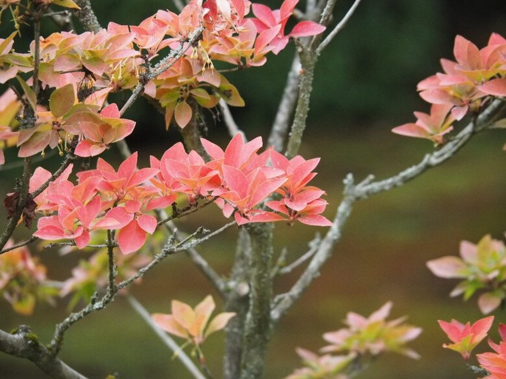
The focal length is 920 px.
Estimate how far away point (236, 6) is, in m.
0.644
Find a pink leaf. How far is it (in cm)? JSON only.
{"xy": [306, 29], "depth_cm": 70.8}
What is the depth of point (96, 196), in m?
0.585
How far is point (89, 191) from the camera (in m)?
0.584
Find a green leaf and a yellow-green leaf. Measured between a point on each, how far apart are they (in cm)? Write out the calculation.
Green leaf: pixel (28, 92), depth ≈ 58.4 cm
Yellow-green leaf: pixel (61, 100), depth ≈ 59.7 cm
Offset across the image ≈ 1.9 cm
Depth offset = 59.7 - 58.4 = 1.3 cm
Distance = sqrt(offset across the image^2 + depth offset^2) = sqrt(1.9^2 + 1.3^2) = 2.3 cm
